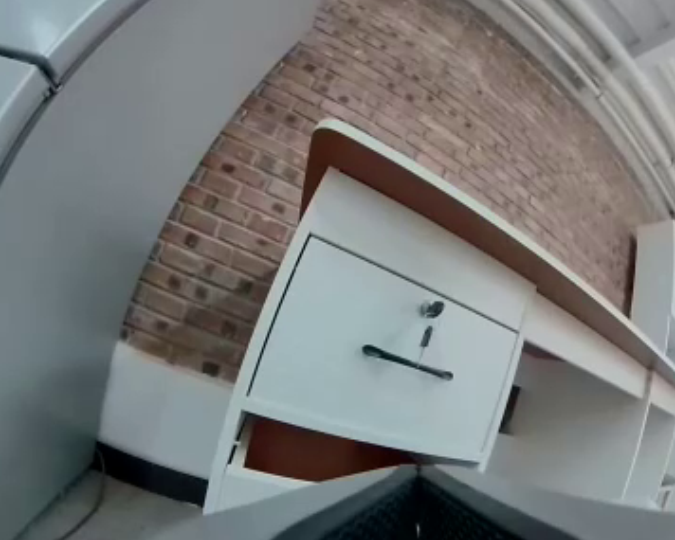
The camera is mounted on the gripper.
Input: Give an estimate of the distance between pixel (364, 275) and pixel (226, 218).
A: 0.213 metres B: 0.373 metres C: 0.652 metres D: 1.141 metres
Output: C
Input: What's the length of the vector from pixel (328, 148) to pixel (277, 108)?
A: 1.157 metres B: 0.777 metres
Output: B
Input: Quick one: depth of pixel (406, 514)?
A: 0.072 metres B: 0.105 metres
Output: A
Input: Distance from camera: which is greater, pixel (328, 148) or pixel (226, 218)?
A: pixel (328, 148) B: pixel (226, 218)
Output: B
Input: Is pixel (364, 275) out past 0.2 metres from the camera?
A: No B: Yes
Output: B
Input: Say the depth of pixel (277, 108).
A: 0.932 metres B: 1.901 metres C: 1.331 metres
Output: A
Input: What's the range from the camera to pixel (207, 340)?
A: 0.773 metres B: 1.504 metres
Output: A
